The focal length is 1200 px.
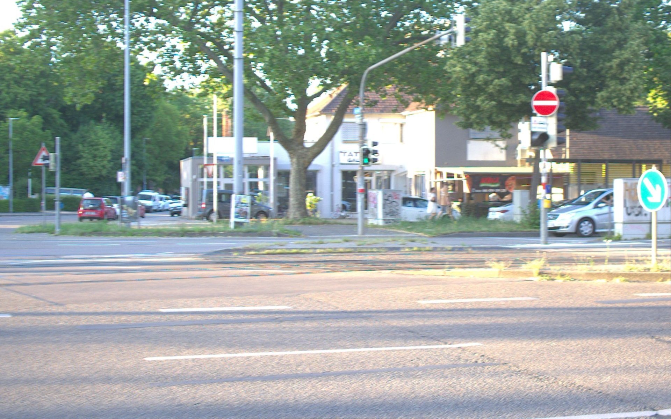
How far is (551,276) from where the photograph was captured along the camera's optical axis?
15.6 meters

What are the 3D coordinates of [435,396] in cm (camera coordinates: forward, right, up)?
(744, 64, -118)

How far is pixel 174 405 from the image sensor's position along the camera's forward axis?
7031mm

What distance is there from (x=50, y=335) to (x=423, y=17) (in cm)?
3985

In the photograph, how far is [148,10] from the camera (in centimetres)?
4378

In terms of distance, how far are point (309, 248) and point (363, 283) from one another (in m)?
6.07

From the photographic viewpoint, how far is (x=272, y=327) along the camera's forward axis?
10293mm

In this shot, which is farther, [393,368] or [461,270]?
[461,270]

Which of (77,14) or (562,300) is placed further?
(77,14)

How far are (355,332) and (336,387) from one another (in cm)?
248

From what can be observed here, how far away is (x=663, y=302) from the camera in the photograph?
1262cm

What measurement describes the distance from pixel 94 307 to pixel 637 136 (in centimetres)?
6328

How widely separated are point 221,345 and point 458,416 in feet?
9.58

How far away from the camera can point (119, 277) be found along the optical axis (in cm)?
1431

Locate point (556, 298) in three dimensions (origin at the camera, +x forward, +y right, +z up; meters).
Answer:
(12.99, 2.42, -1.00)

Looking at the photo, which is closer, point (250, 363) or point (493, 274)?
point (250, 363)

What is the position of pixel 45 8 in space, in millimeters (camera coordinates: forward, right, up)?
(46368, -11152, 7563)

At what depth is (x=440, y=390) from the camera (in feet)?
25.2

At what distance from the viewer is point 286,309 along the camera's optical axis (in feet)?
38.2

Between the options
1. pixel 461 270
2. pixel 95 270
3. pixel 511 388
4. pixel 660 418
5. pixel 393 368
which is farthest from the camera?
pixel 461 270

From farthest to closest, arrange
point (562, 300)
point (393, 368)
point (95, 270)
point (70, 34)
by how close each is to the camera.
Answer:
point (70, 34) → point (95, 270) → point (562, 300) → point (393, 368)

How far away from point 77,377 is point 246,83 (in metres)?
40.9

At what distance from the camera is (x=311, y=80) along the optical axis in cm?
4237
